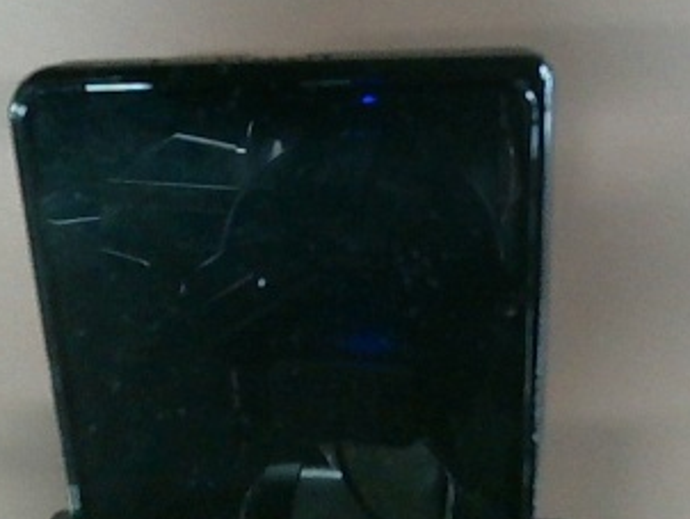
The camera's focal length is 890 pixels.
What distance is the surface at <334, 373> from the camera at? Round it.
12 centimetres.
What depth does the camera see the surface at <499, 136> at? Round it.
Approximately 11 centimetres.
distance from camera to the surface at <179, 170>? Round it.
I'd say 11 centimetres.
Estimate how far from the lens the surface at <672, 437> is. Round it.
The camera is 17 centimetres from the surface at <672, 437>.
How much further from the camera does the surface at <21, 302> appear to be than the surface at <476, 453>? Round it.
About 4 centimetres.
